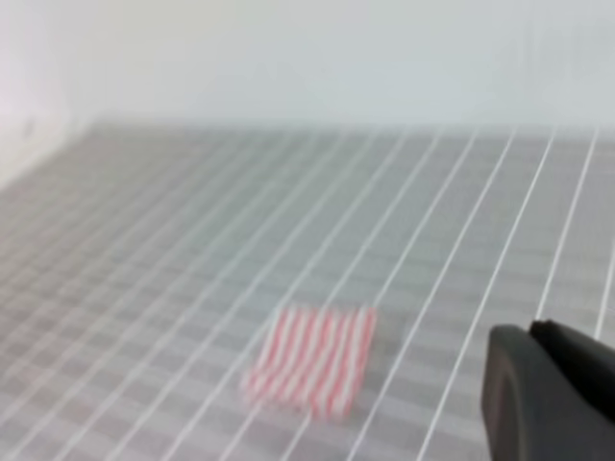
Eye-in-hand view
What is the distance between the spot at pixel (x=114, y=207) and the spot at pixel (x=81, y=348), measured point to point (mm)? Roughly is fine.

273 millimetres.

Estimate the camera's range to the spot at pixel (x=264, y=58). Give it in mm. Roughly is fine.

796 millimetres.

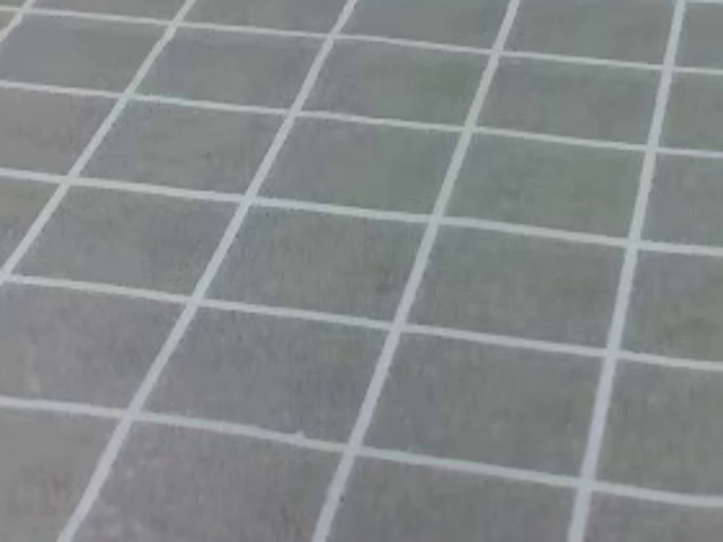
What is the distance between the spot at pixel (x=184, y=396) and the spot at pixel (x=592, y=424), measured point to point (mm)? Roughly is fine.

83 millimetres.

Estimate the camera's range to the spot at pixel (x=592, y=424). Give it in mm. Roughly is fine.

309 millimetres.

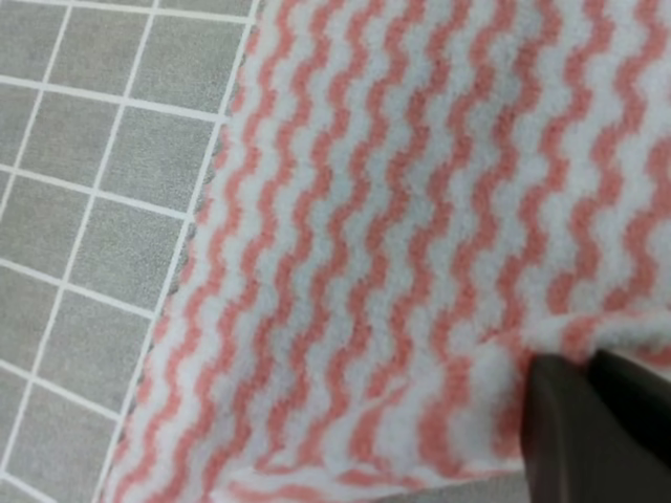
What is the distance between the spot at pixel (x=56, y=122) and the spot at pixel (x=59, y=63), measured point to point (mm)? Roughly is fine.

27 millimetres.

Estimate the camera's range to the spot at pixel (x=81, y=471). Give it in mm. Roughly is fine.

235 millimetres.

